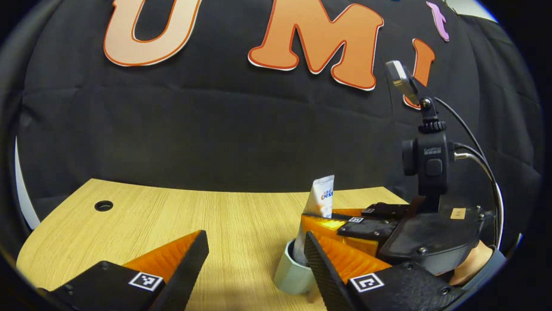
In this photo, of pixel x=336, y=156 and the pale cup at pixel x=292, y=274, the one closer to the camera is the pale cup at pixel x=292, y=274.
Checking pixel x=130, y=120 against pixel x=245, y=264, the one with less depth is pixel x=245, y=264.
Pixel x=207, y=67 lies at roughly 38.6cm from the camera.
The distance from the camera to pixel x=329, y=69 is 45.8cm.
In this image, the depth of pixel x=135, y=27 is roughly 28.6cm.
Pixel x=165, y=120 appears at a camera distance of 40.8cm.
